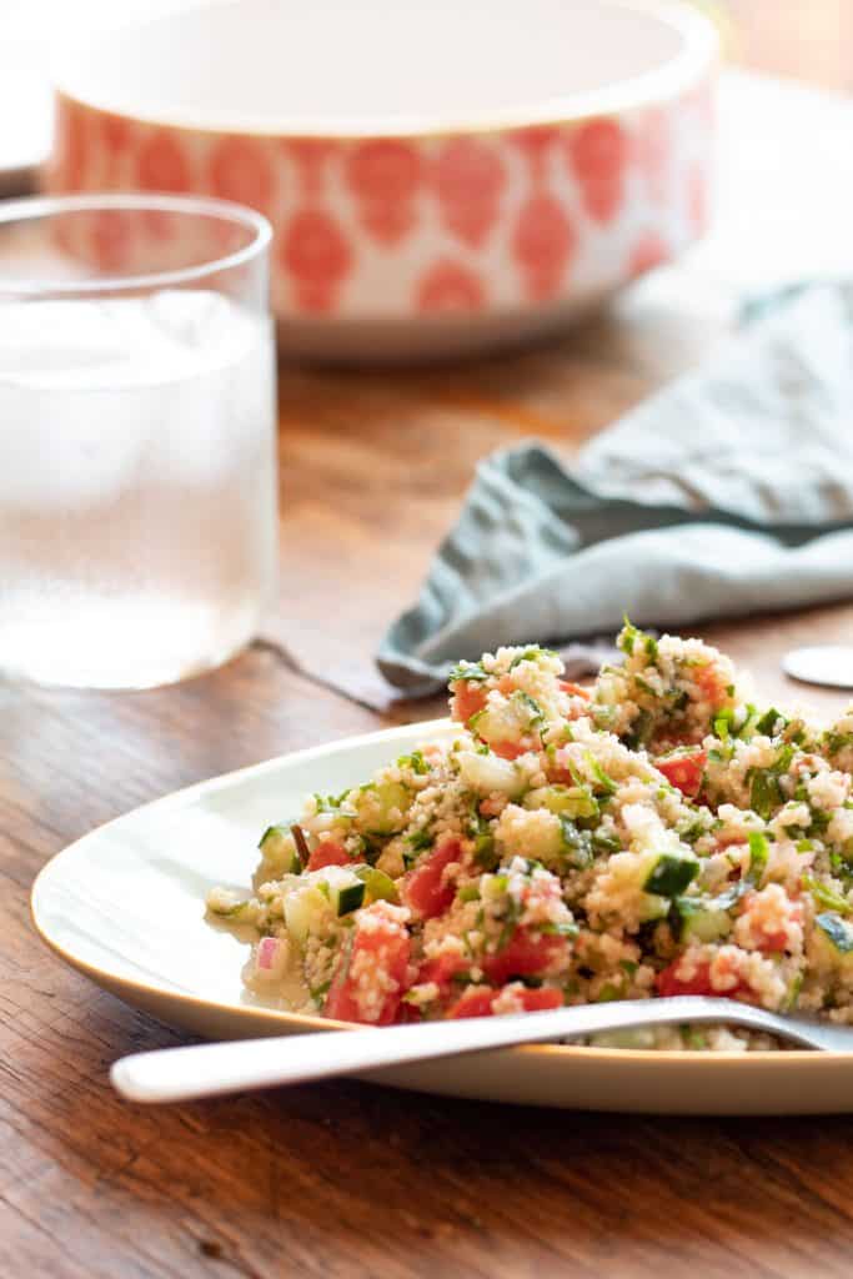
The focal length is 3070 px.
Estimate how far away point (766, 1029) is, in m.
0.527
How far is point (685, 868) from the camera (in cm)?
53.8
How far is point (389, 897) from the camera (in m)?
0.568
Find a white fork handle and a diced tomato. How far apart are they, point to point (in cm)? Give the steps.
White fork handle: pixel (402, 1047), depth ~ 50.9 cm
Diced tomato: pixel (379, 962), depth ~ 53.9 cm
Gap in the image plane ~ 1.2 cm
Depth gap = 53.9 - 50.9 = 3.0 cm
Straight-line distance = sqrt(gap in the image plane**2 + depth gap**2) = sqrt(1.2**2 + 3.0**2) = 3.2 cm
